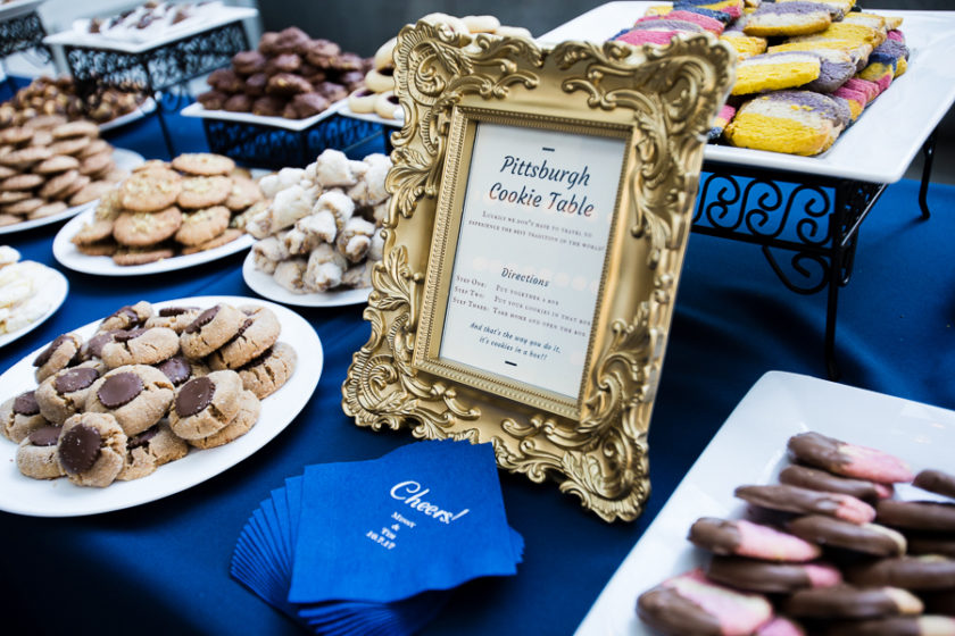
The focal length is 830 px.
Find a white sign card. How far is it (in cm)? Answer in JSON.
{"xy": [532, 254], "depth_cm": 52.8}
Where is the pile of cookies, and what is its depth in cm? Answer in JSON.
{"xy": [171, 209], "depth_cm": 87.0}
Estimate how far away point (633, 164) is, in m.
0.490
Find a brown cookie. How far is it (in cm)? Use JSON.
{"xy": [147, 227], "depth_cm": 84.2}
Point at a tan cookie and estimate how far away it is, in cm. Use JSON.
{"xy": [132, 396], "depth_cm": 55.2}
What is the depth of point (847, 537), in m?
0.399
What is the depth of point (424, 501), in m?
0.498
